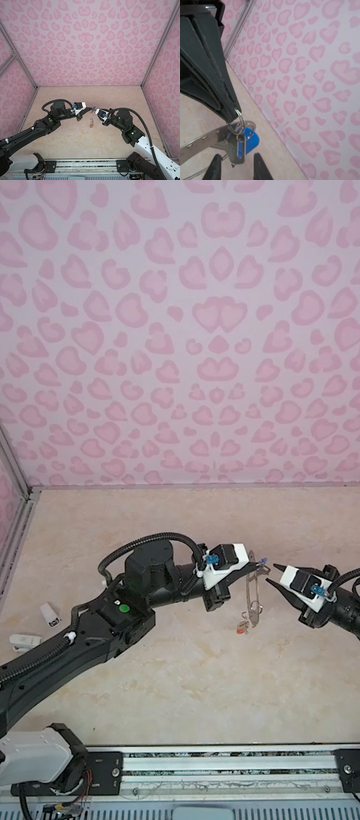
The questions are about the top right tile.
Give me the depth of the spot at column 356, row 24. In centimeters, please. ~53.5 cm
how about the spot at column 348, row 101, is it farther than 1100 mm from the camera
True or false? False
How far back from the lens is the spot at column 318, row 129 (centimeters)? ~59.2 cm
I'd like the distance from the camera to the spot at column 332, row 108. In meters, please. ~0.569 m
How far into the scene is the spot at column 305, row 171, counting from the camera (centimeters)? ~61.1 cm
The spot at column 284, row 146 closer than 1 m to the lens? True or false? True
